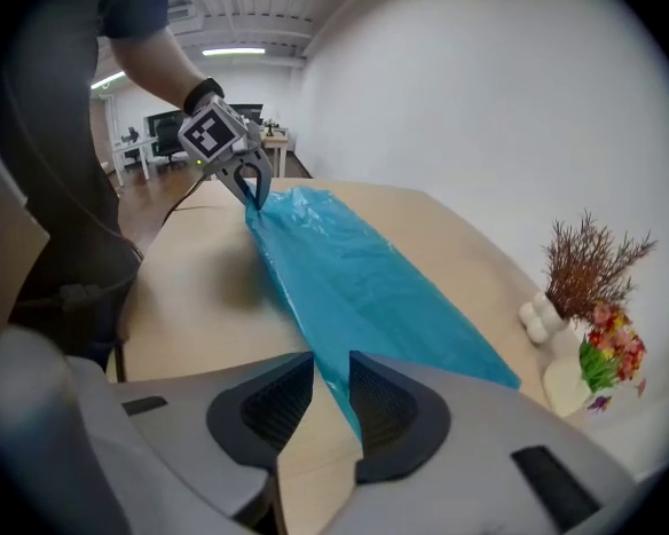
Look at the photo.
Operator: I'm trying to tell which is farther from the camera, the point at <377, 133> or the point at <299, 333>.
Robot: point at <377, 133>
Operator: I'm trying to tell which is farther from the camera, the point at <325, 151> or the point at <242, 300>.
Robot: point at <325, 151>
Operator: I'm trying to tell which is farther from the camera, the point at <266, 207> or the point at <206, 362>.
Robot: point at <266, 207>
